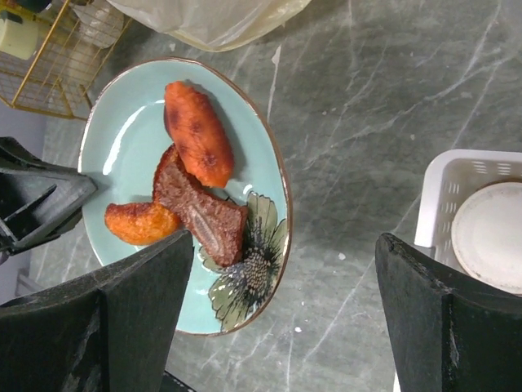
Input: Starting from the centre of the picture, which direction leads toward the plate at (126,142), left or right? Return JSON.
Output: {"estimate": "left"}
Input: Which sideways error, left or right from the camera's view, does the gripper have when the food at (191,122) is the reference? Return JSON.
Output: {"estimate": "right"}
